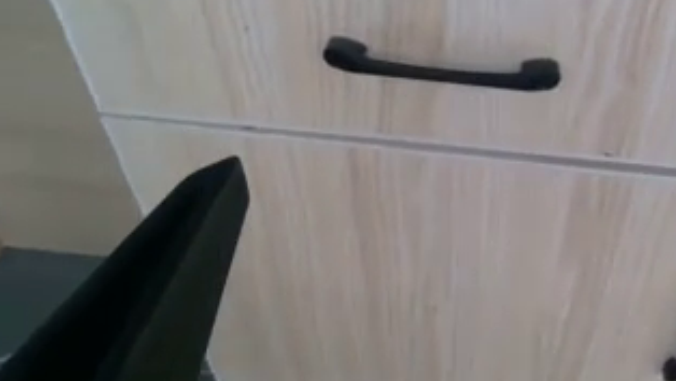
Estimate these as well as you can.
* **relative depth the surface at (85, 164) wrt the surface at (242, 128) (inches):** 31
* **the surface at (224, 97) camera distance (inches):** 19
* **the surface at (78, 1) compared to the surface at (13, 319), nearer:** surface at (78, 1)
* **straight-line distance the surface at (85, 164) to the surface at (423, 7) (inches):** 40
* **the surface at (128, 97) z distance from camera (inches):** 19
